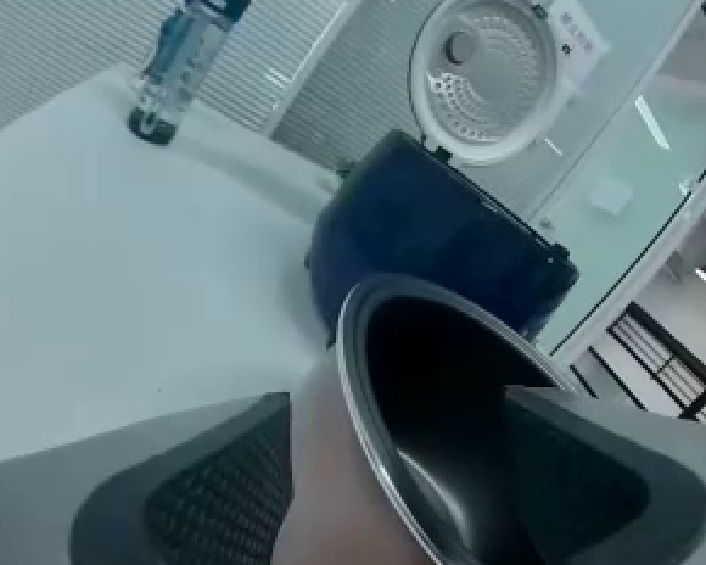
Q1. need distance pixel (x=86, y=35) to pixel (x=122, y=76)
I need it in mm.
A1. about 573 millimetres

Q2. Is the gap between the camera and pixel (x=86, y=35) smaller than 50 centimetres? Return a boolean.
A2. false

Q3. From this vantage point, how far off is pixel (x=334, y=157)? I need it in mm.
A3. about 1193 millimetres

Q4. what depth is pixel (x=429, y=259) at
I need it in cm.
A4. about 30.3 centimetres

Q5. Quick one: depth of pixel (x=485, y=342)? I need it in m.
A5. about 0.260 metres

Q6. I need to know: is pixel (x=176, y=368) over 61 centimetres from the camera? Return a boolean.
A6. false

